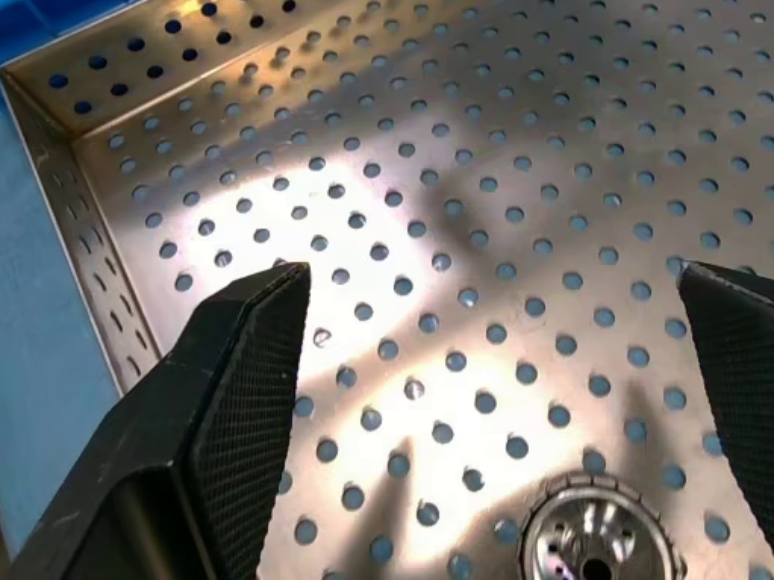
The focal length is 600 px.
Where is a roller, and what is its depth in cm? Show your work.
Pixel: (597, 555)
Endpoints: (524, 525), (661, 525)
Apparent span = 661 − 524 = 137 px
Physical span ≈ 3.2 cm
Distance from the camera = focal length × physical span ÷ apparent span = 600 × 3.2 ÷ 137 = 14.0 cm
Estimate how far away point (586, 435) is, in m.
0.16
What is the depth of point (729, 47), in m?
0.23
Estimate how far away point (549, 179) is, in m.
0.20
